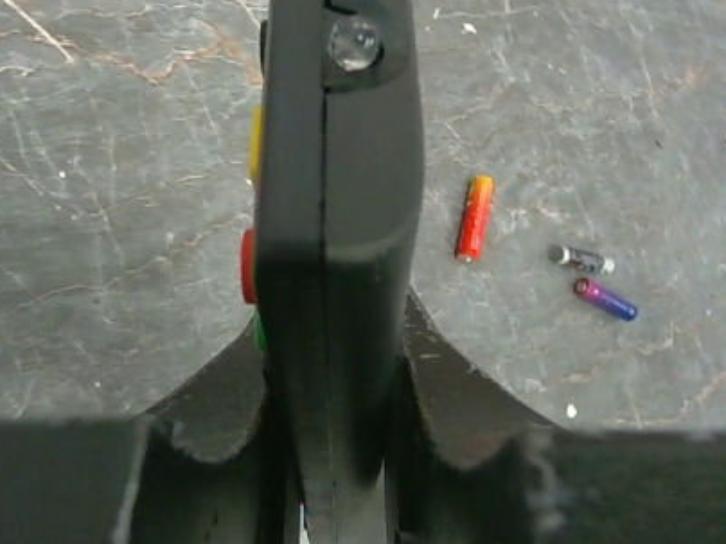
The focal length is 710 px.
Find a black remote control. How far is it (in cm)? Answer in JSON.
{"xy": [329, 153], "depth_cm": 5.7}
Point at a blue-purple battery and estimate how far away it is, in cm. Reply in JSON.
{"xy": [604, 298], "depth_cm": 37.2}
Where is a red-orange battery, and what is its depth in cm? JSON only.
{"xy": [473, 218], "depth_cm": 32.9}
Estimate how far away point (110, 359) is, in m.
0.225
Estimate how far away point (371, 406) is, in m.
0.081
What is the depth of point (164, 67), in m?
0.262
